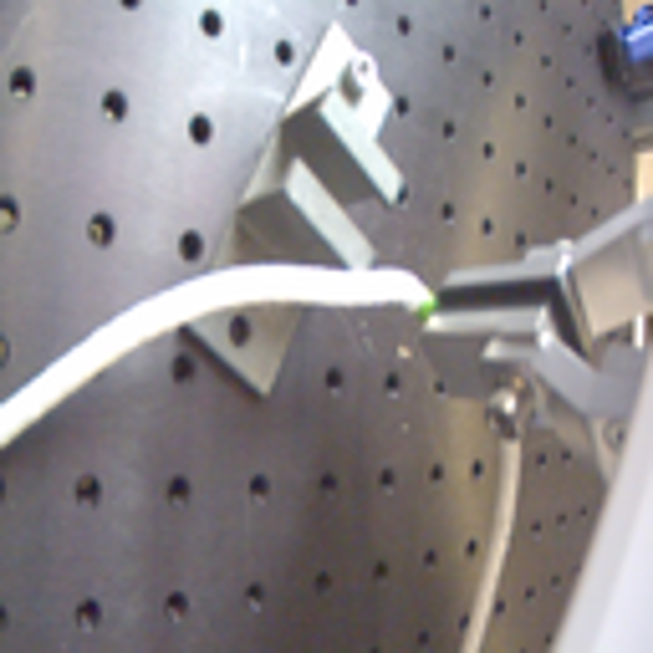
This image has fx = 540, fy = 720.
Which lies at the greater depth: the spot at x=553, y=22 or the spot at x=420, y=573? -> The spot at x=553, y=22.
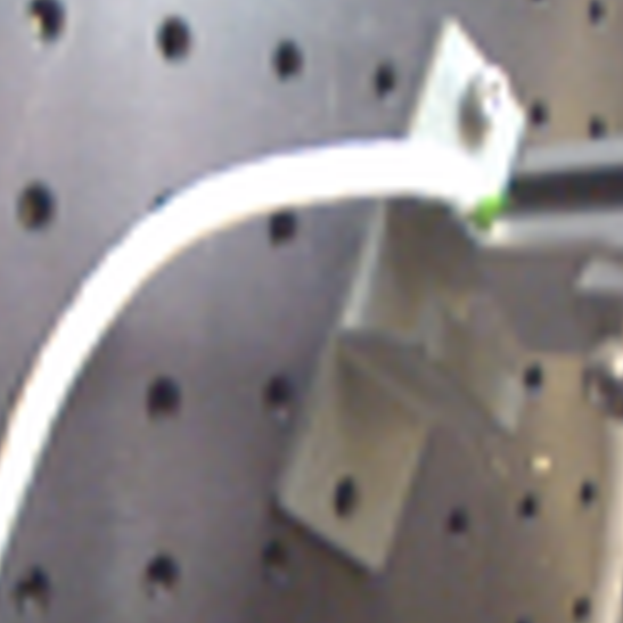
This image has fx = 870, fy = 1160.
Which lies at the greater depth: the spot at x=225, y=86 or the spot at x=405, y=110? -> The spot at x=405, y=110.
